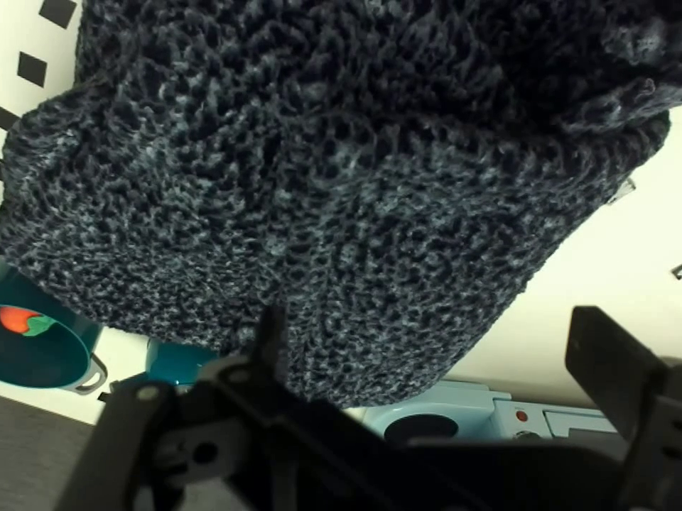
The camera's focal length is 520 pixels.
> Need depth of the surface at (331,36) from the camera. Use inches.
8.2
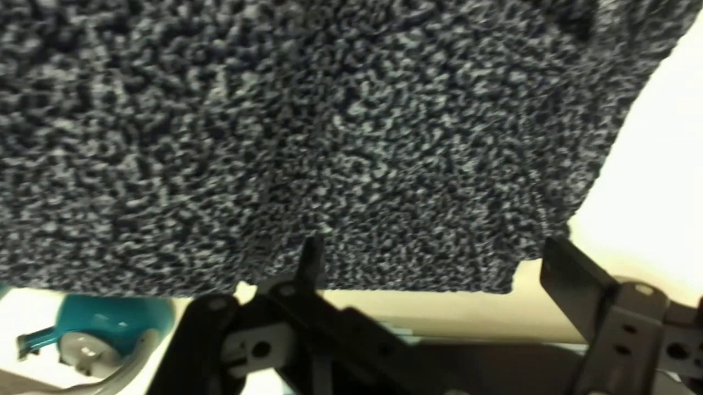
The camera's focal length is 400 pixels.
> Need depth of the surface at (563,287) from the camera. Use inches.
5.6
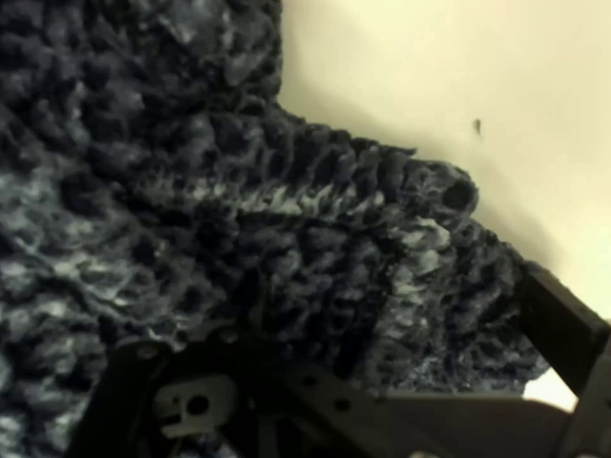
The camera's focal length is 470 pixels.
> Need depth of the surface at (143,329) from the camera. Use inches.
5.0
